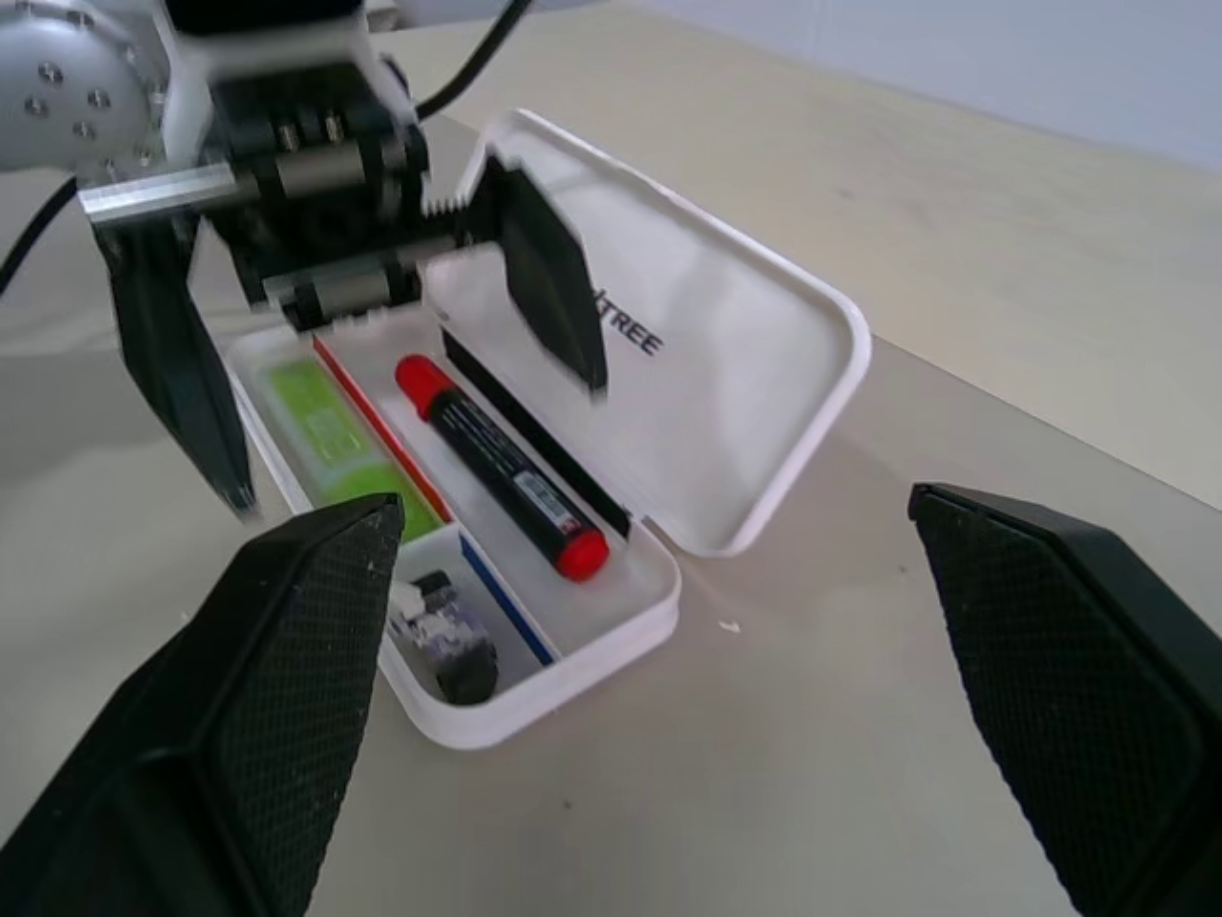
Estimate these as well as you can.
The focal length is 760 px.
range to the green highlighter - 0.26 m.
